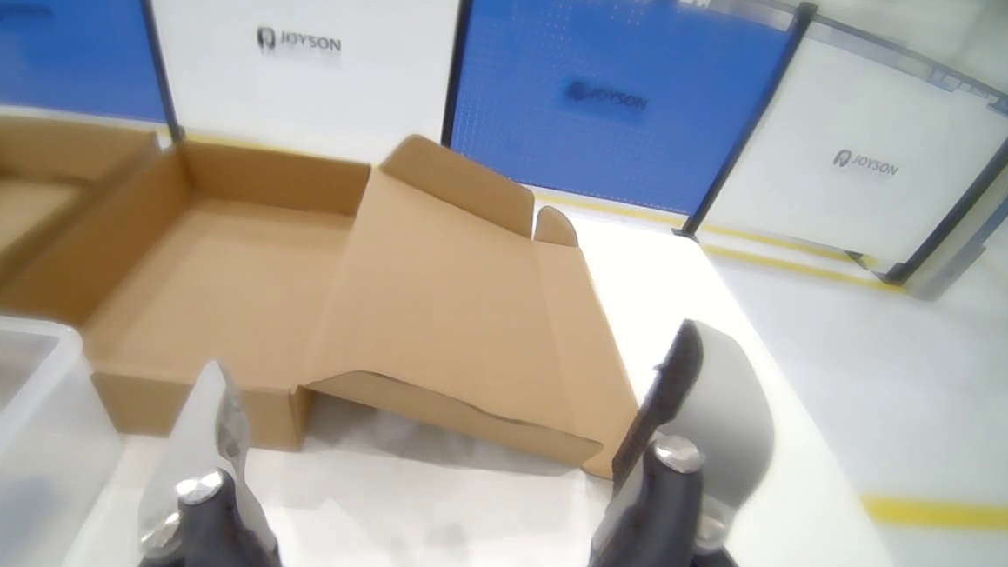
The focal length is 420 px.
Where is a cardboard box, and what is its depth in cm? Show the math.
Position in the image: (404, 287)
Endpoints: (28, 265), (603, 314)
Apparent span = √((603 - 28)² + (314 - 265)²) = 577 px
Physical span ≈ 49.3 cm
Depth = focal length × physical span / apparent span = 420 × 49.3 / 577 = 35.9 cm
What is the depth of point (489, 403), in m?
0.291
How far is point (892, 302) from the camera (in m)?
2.456
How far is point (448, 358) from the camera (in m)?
0.305
